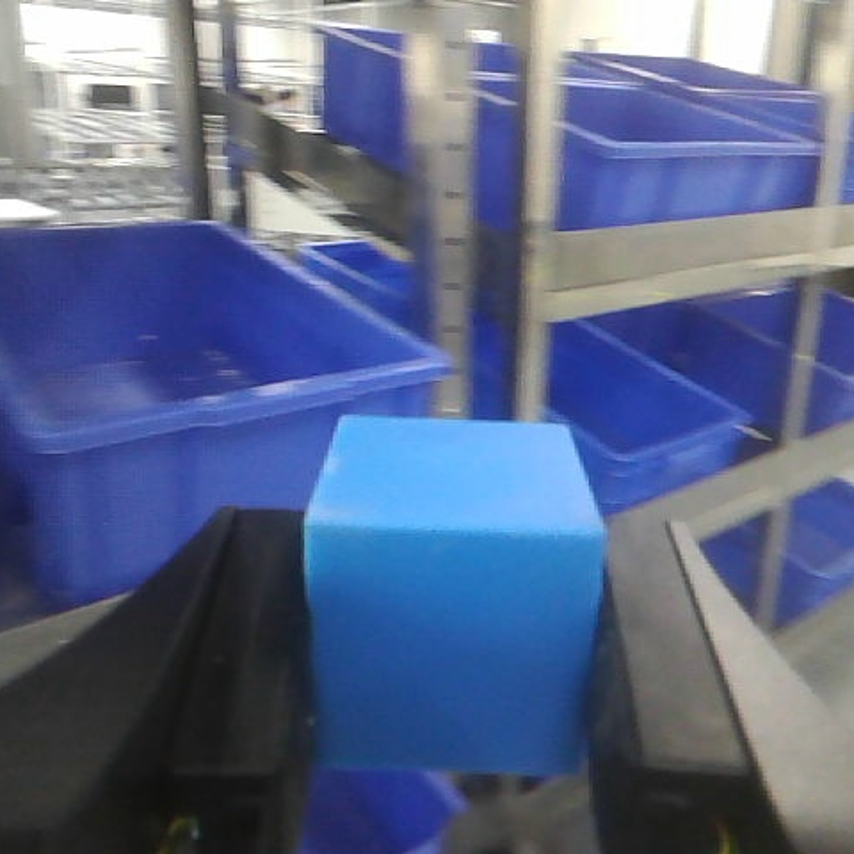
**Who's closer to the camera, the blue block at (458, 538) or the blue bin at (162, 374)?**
The blue block

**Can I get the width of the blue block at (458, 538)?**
1.3 in

